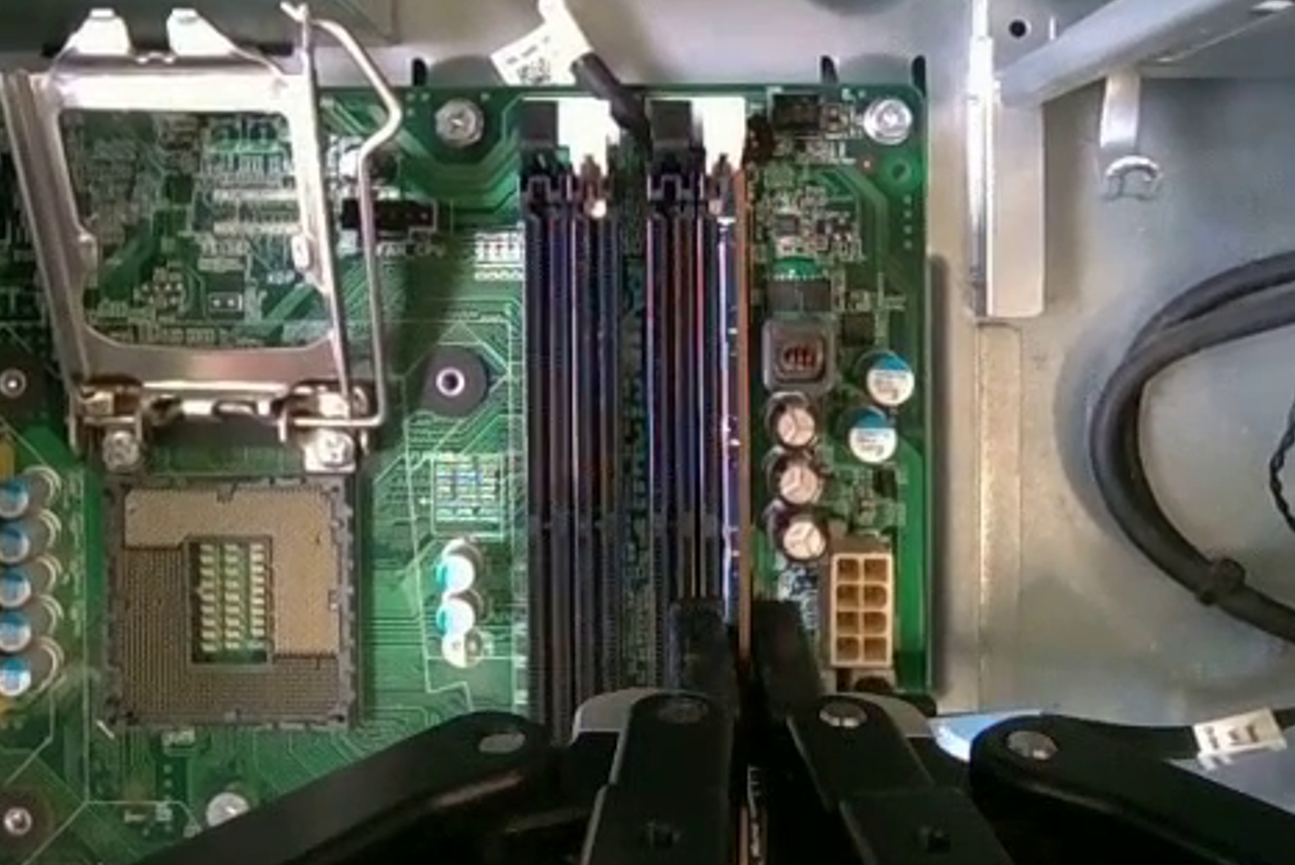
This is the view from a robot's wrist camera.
From the camera's view, which side of the small white connector at 857,599 should you push, left or right, to slide it toward the empty socket at 232,599?
right
Pushing the empty socket at 232,599 leftward: does that bring it nearer the image centre?
no
